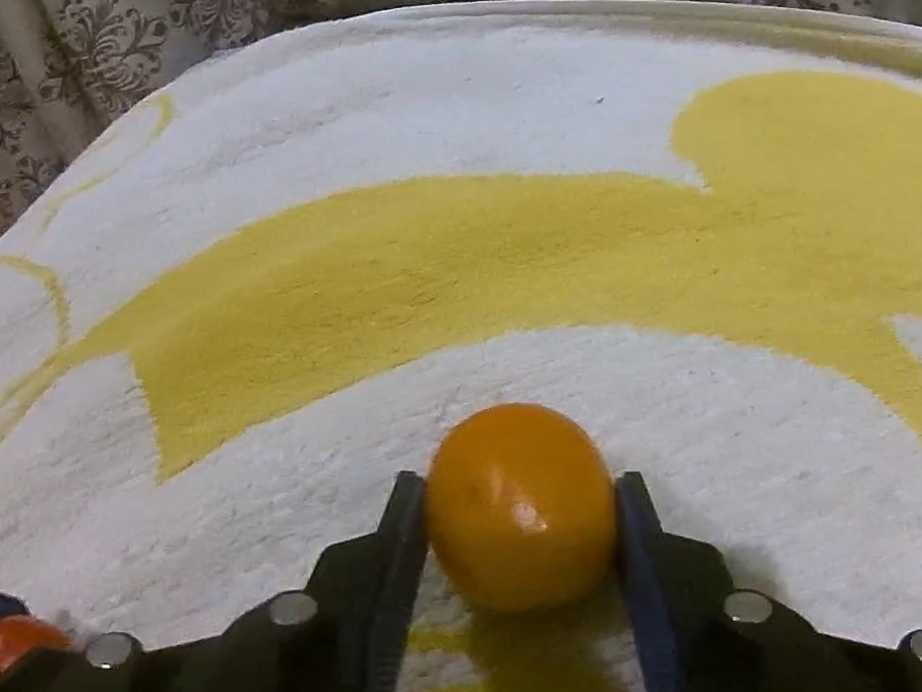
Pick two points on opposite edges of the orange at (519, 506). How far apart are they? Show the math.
Real span ≈ 3.9 cm
Edge pixels: (511, 404), (527, 608)
Apparent span = √((527 - 511)² + (608 - 404)²) = 205 px
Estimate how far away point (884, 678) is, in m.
0.064
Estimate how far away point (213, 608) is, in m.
0.123
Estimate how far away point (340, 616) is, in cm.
7.8
